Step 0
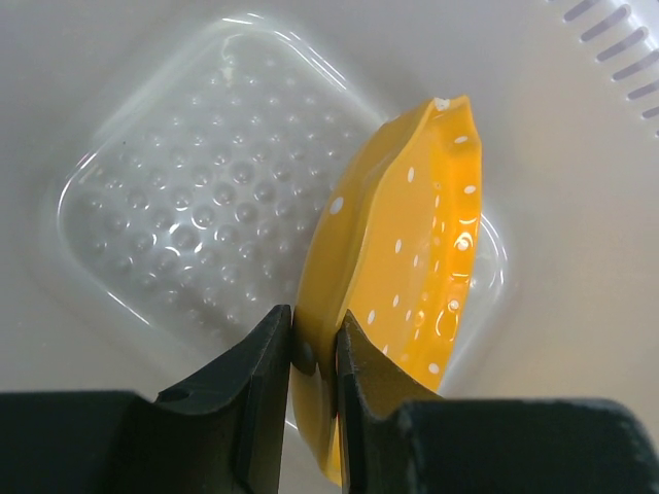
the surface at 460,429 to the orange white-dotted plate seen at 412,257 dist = 18.5 centimeters
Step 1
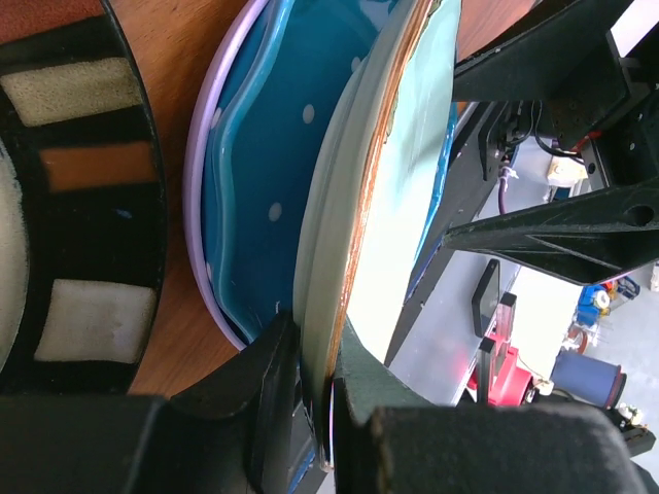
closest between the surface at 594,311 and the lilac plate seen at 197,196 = the lilac plate seen at 197,196
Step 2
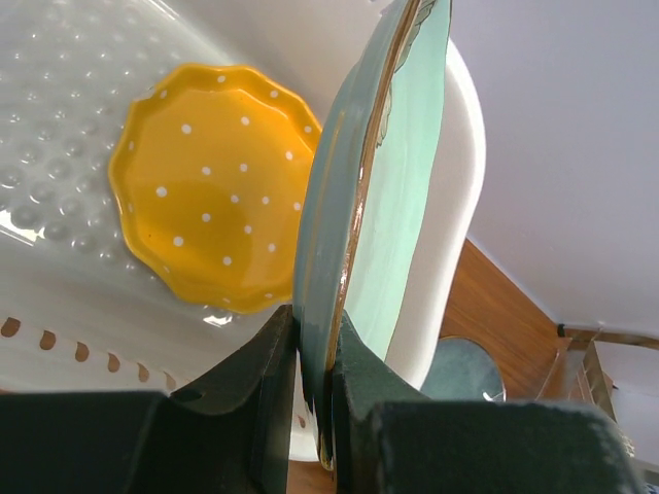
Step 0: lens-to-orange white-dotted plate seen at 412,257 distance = 21.4 centimeters
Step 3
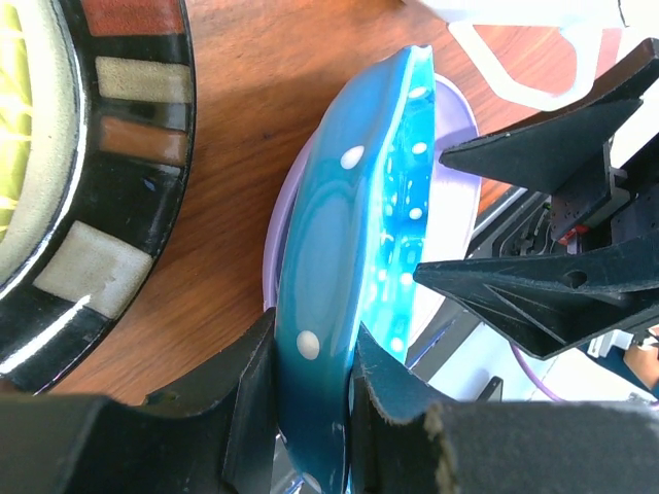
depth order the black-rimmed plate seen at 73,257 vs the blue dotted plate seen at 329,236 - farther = the black-rimmed plate
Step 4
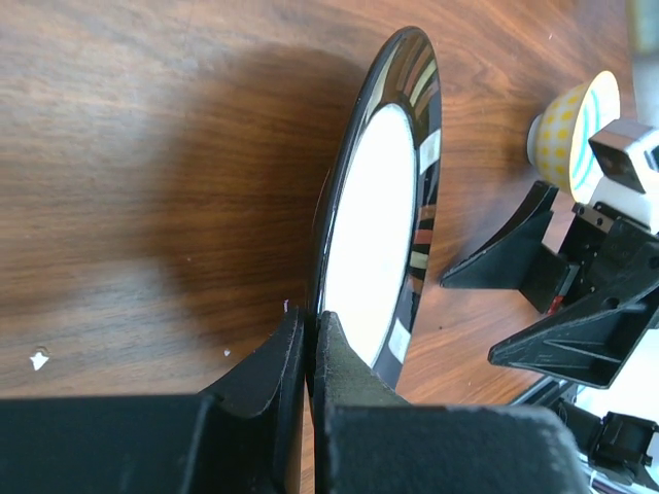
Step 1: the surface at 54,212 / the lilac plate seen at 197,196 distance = 4.4 centimeters
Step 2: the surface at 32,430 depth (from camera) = 3.2 centimeters
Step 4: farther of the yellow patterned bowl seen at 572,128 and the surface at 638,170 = the yellow patterned bowl seen at 572,128
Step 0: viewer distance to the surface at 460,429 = 3.2 centimeters
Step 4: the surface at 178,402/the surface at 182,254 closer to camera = the surface at 178,402
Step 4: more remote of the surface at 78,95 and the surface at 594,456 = the surface at 594,456
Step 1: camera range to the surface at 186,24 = 13.3 centimeters
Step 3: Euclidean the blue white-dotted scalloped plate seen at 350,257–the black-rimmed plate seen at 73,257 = 9.6 centimeters
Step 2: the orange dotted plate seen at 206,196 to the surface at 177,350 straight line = 11.9 centimeters
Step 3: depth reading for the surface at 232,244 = 19.6 centimeters
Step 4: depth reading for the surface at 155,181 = 18.1 centimeters
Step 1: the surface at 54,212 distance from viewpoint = 10.3 centimeters
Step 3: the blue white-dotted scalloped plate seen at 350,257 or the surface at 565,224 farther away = the surface at 565,224
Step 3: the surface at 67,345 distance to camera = 13.3 centimeters
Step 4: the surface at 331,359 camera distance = 9.4 centimeters
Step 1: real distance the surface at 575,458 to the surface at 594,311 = 286.0 centimeters
